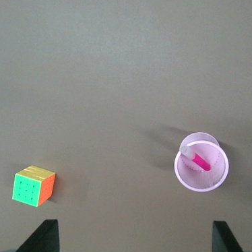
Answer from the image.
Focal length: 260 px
Operator: I want to know how far the pink cup at [201, 163] is from the camera.
Robot: ~466 mm
Operator: The point at [94, 197] further away than the point at [29, 238]?
Robot: yes
Operator: I'd like the distance from the camera to the point at [245, 41].
Robot: ~462 mm
Operator: What is the distance between the camera and the point at [138, 2]?
Robot: ~498 mm
Operator: Looking from the camera, how much further away is the point at [75, 174] than the point at [248, 158]?
Robot: ~94 mm
Operator: Distance of the point at [82, 28] from the lens?
Robot: ~531 mm
